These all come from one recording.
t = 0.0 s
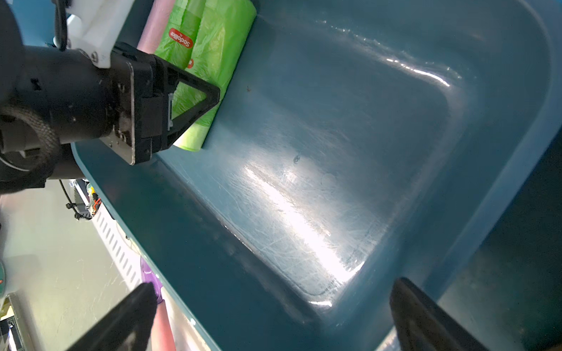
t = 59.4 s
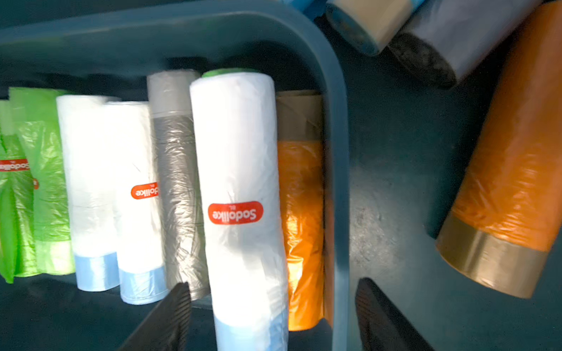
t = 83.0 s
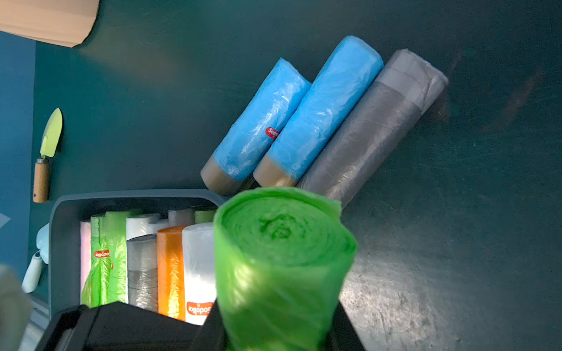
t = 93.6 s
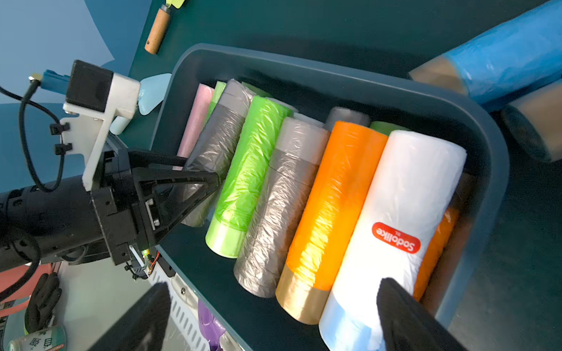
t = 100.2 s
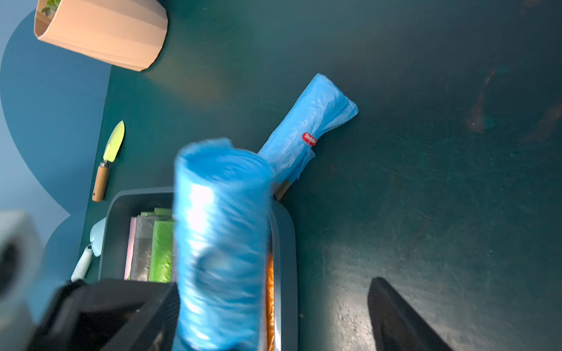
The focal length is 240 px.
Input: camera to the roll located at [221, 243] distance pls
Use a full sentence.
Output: Looking through the camera, the roll located at [221, 243] is about 11.0 cm away.
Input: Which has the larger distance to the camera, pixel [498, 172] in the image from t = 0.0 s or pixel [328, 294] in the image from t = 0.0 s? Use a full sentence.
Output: Depth comparison of pixel [498, 172] in the image from t = 0.0 s and pixel [328, 294] in the image from t = 0.0 s: the farther is pixel [328, 294] in the image from t = 0.0 s.
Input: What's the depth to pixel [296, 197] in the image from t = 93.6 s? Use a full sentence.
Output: The distance between the lens and pixel [296, 197] in the image from t = 93.6 s is 20.2 cm.
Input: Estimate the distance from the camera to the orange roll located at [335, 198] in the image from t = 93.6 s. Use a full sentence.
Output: From where the picture was taken, the orange roll located at [335, 198] in the image from t = 93.6 s is about 18.6 cm away.
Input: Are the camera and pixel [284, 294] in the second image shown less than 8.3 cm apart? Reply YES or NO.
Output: NO
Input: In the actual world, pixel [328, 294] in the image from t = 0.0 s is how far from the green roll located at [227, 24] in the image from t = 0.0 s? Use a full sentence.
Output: Pixel [328, 294] in the image from t = 0.0 s and the green roll located at [227, 24] in the image from t = 0.0 s are 23.6 cm apart.
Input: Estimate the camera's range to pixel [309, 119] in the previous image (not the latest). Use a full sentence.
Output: The distance between the camera and pixel [309, 119] in the previous image (not the latest) comes out to 21.7 cm.
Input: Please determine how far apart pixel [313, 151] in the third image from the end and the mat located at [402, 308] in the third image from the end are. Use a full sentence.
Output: Between pixel [313, 151] in the third image from the end and the mat located at [402, 308] in the third image from the end, the distance is 15.5 cm.
